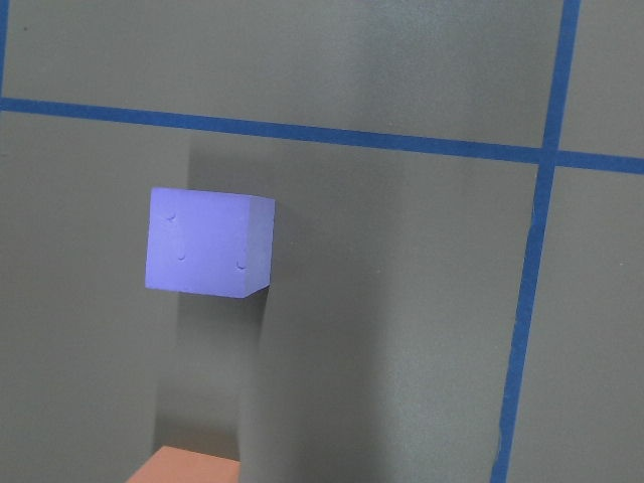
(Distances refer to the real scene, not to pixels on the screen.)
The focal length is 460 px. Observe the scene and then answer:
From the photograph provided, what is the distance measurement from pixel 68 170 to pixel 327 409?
259 mm

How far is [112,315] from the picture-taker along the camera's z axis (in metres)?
0.346

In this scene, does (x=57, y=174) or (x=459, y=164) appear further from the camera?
(x=57, y=174)

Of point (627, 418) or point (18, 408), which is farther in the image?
point (18, 408)

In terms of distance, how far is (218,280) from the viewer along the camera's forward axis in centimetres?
27.0

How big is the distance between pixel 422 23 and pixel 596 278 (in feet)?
0.660

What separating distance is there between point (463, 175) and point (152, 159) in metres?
0.219

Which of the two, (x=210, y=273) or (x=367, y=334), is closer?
(x=210, y=273)

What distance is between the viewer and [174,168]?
0.335m

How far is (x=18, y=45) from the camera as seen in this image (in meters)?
0.348

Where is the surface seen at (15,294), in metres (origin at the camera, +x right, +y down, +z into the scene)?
(-0.236, 0.042, 0.357)

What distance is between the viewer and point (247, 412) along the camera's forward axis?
1.099ft

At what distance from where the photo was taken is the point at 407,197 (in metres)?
0.313

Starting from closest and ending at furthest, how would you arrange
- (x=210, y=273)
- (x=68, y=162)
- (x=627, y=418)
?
(x=210, y=273), (x=627, y=418), (x=68, y=162)

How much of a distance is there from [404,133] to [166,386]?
9.82 inches

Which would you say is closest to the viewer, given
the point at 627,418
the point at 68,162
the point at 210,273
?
the point at 210,273

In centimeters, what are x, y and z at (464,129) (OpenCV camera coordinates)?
(9.4, -7.3, 30.6)

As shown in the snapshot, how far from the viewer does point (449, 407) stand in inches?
12.41

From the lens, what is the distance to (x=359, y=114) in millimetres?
315

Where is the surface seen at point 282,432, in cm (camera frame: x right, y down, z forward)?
(-2.9, 13.8, 33.2)

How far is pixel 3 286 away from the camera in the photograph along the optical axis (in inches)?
14.09

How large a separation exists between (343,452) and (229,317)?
0.124m

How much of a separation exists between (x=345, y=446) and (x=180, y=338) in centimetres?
14.1
